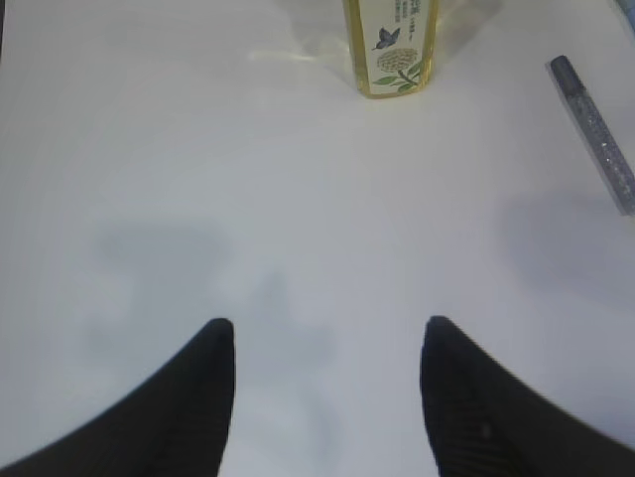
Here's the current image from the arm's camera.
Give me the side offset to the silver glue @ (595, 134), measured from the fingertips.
19.4 cm to the right
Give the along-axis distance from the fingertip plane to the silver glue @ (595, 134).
25.2 cm
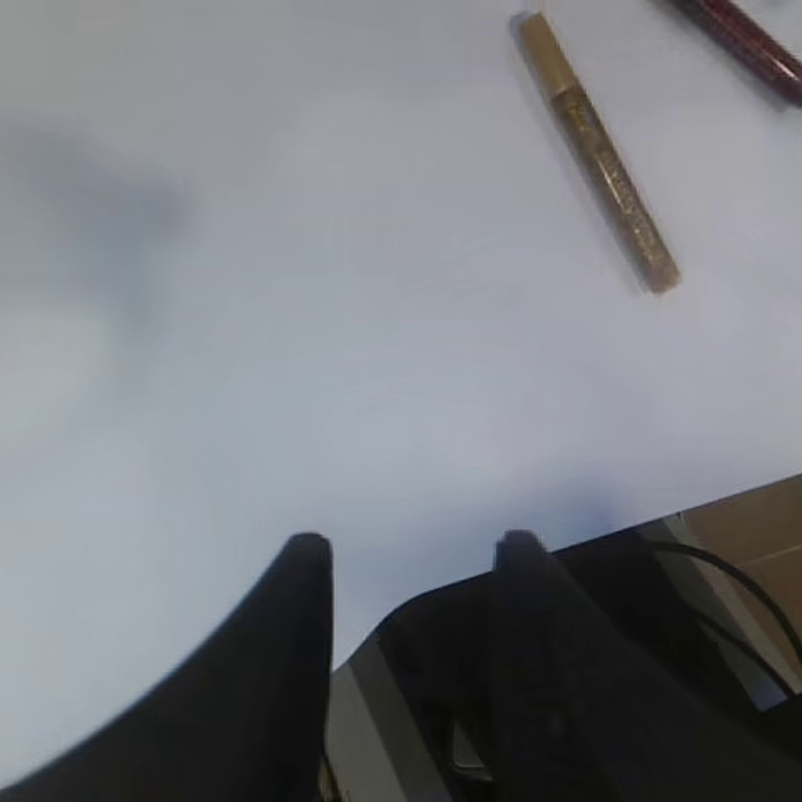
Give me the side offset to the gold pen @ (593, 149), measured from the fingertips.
7.8 cm to the right
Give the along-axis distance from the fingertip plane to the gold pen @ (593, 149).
25.9 cm
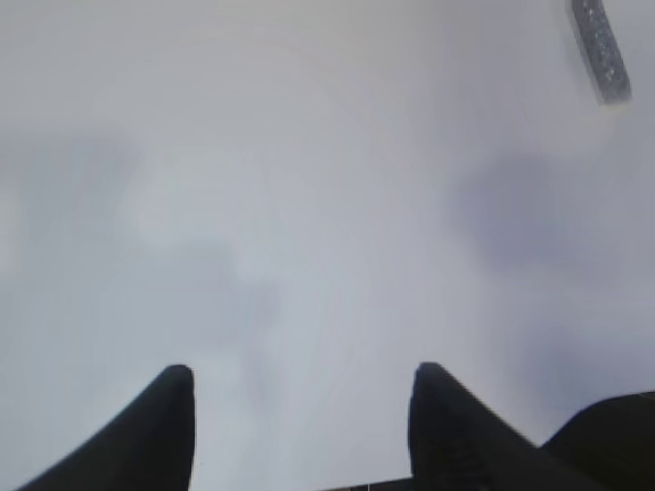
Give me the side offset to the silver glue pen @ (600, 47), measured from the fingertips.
17.1 cm to the right
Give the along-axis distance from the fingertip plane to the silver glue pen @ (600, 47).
24.1 cm
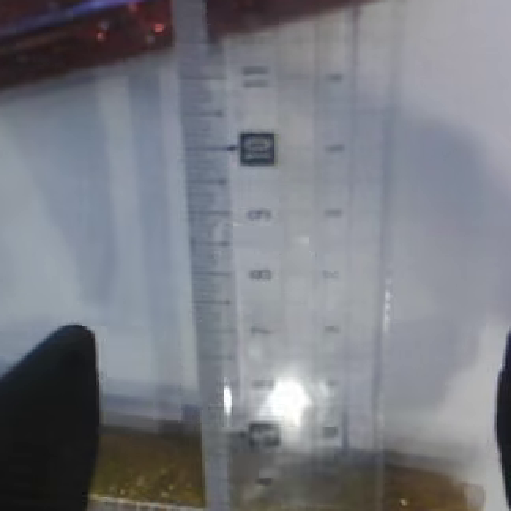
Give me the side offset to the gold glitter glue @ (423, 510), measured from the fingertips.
2.2 cm to the right
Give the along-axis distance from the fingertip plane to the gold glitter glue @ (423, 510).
0.7 cm
